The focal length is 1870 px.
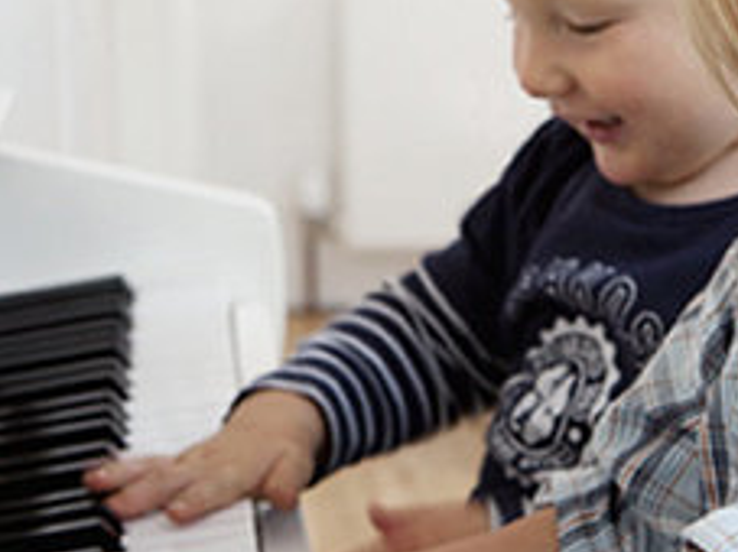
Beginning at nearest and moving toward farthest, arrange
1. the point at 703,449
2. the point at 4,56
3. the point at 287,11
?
the point at 703,449 < the point at 4,56 < the point at 287,11

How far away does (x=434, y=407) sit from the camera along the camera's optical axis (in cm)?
134

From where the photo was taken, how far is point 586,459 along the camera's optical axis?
1069mm

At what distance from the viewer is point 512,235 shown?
1358 millimetres

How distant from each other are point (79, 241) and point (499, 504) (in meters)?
0.42

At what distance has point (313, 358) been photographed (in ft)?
4.24

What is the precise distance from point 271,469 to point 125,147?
1.70 metres

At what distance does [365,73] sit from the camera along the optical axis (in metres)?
2.66

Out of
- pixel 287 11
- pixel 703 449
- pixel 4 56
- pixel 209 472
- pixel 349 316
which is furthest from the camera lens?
pixel 287 11

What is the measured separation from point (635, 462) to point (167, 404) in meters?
0.39

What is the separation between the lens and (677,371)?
3.03ft

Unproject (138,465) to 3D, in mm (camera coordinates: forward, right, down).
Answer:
(1061, -130, 107)

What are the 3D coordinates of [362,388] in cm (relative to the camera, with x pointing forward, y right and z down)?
(129, 0, 8)

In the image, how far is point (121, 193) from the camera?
4.74ft

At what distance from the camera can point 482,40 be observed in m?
2.62

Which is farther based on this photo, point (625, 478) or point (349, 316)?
point (349, 316)

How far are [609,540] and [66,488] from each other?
32 cm

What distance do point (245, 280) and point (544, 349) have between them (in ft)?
1.09

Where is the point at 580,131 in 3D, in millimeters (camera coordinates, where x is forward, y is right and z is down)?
(1206, 137, -94)

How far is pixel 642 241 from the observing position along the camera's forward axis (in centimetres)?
116

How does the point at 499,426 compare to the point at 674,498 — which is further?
the point at 499,426

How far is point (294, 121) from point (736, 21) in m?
1.99

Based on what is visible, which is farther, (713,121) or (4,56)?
(4,56)
